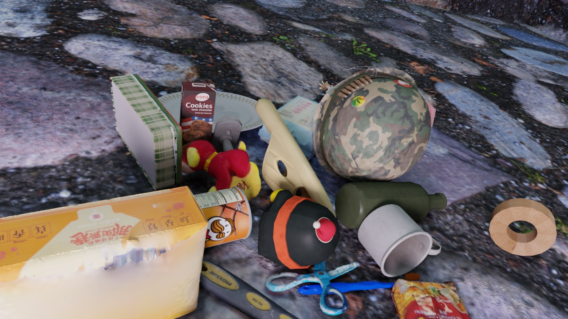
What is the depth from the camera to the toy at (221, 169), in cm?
63.7
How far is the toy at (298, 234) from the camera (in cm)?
54.0
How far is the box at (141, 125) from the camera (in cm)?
67.2
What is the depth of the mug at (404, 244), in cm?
59.4
